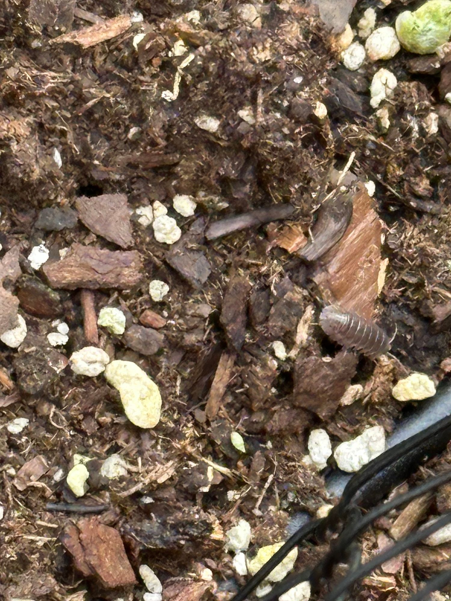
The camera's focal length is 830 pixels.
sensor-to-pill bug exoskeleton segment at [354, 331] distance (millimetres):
128
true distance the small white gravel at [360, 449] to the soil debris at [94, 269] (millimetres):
49
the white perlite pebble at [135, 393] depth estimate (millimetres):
122
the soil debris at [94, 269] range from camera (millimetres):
123
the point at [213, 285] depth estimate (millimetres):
128
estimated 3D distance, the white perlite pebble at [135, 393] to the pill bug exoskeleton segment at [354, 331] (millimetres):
35
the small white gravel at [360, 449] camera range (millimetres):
129
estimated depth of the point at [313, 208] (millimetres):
129
